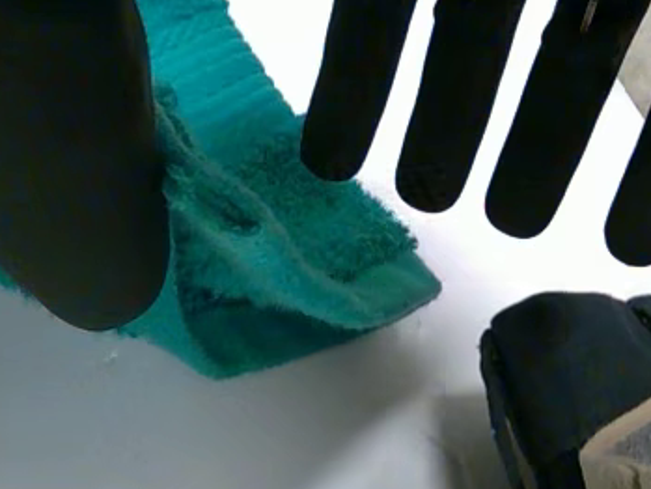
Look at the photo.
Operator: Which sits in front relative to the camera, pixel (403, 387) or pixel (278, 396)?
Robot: Pixel (278, 396).
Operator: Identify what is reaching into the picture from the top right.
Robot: Those are the black fingers of a robotic hand or gripper.
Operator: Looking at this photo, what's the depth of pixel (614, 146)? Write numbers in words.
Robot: Forty-four centimetres.
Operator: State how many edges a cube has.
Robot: Twelve edges.
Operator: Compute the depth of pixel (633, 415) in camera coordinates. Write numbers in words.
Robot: Fifteen centimetres.
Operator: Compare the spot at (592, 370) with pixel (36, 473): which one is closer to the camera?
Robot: Pixel (36, 473).
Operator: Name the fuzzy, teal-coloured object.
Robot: It is a towel.
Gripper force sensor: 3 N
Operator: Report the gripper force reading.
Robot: The gripper force sensor reads 3 N.
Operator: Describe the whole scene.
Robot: A crumpled teal cloth with a fuzzy texture lies on a smooth white surface. Dark gripper fingers extend into view from the top and left, and a dark object with a beige and grey part sits in the lower right corner.
